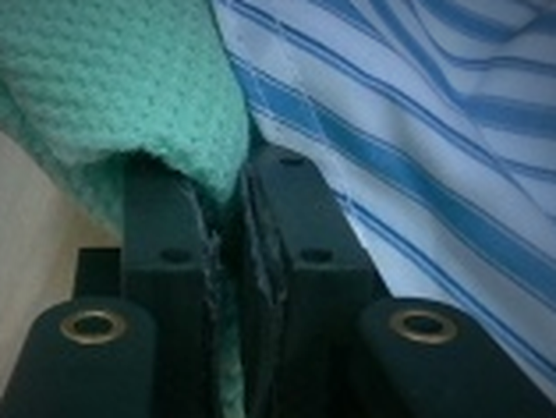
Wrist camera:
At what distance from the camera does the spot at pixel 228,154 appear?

~0.101 m.

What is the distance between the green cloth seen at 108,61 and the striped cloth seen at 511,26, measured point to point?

~0.083 m.

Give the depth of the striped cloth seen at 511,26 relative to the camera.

~0.145 m.

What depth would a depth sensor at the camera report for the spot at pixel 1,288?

~0.117 m.

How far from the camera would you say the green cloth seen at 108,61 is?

~0.092 m.

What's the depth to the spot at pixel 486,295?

~0.111 m.

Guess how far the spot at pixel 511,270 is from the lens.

~0.110 m.

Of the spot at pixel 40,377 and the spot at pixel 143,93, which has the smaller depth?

The spot at pixel 40,377.

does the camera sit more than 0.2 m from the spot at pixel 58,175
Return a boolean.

False

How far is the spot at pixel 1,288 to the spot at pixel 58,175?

~0.027 m.

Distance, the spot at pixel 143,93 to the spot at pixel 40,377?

~0.040 m.

